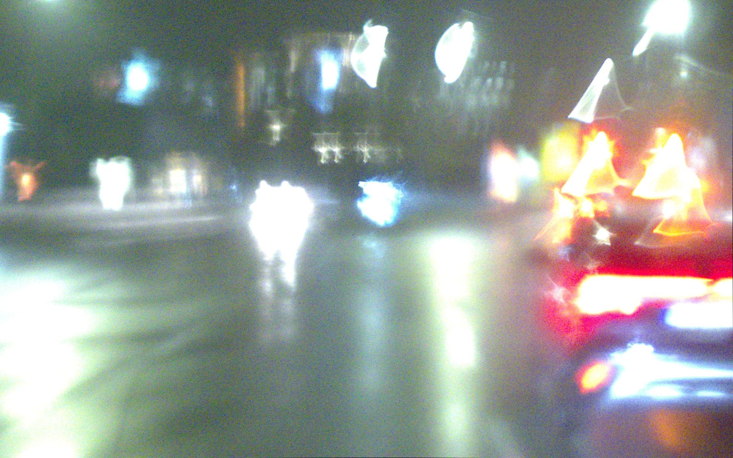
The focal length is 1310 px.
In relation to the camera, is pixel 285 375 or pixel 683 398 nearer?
pixel 683 398

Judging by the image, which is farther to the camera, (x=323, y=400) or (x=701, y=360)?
(x=323, y=400)

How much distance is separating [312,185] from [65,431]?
47559 millimetres

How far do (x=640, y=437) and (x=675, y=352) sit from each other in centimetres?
52

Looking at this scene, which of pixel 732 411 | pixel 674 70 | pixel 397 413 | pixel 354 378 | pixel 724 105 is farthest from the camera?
pixel 674 70

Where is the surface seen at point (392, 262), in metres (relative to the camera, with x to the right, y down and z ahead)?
(1.21, 1.62, 55.83)

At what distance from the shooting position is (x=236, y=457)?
8.01 metres

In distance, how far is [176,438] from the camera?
28.1 ft

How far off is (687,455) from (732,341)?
0.72m

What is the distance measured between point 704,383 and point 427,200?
1910 inches

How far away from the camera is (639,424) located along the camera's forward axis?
24.0 feet

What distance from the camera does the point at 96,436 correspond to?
28.8 feet

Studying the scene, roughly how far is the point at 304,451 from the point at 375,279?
47549mm

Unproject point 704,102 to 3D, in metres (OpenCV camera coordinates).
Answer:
(11.25, -4.01, 43.25)

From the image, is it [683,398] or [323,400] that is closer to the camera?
[683,398]

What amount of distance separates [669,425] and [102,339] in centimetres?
832

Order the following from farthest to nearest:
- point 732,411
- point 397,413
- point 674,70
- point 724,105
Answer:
point 674,70
point 724,105
point 397,413
point 732,411

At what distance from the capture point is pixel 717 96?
1548 inches

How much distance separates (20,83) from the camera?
4566cm

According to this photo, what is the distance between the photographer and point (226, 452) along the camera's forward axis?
8.27 meters

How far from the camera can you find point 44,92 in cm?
4619

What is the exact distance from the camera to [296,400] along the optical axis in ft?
34.6

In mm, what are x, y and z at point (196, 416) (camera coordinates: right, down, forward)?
(-1233, 1400, 9611)
